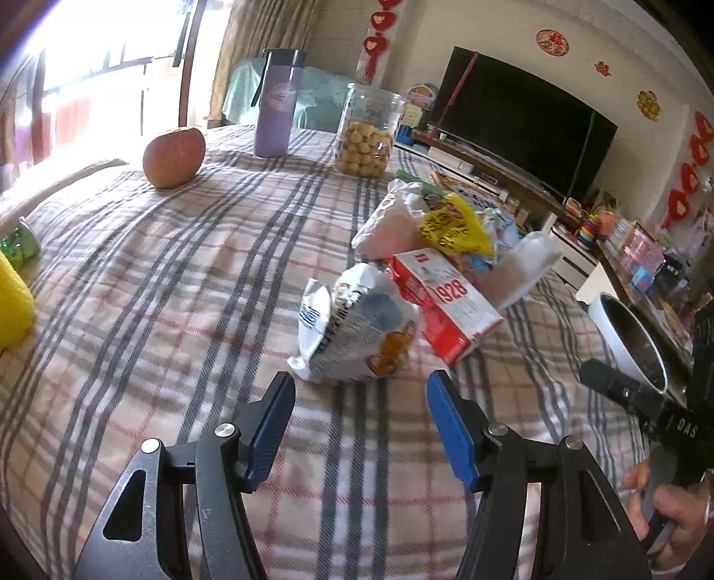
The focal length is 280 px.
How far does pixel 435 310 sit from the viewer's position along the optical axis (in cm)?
18.0

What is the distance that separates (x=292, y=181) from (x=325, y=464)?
1.098 ft

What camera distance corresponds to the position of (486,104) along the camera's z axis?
1.268m

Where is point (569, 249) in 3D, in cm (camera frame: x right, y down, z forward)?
(126.4, -34.3, 129.5)

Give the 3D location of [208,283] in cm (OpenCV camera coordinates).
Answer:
(-11.0, -1.6, 17.6)

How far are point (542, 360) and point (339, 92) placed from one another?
207.7 cm

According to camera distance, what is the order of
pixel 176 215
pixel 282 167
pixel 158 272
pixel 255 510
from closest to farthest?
pixel 255 510, pixel 158 272, pixel 176 215, pixel 282 167

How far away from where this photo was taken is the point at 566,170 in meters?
1.196

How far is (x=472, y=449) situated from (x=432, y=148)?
6.190ft

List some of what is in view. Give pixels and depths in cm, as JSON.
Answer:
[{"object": "crumpled white snack wrapper", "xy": [357, 330], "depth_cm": 13.8}, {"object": "tabletop", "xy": [179, 290], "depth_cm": 16.4}]

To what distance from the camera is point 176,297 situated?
0.160 m

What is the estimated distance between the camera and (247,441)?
0.068m

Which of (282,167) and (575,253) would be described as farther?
(575,253)

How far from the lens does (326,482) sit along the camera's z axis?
0.114 meters

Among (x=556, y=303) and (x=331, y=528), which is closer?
(x=331, y=528)

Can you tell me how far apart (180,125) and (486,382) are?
257.1cm

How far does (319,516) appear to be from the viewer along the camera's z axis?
100mm

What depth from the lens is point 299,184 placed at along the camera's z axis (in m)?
0.331
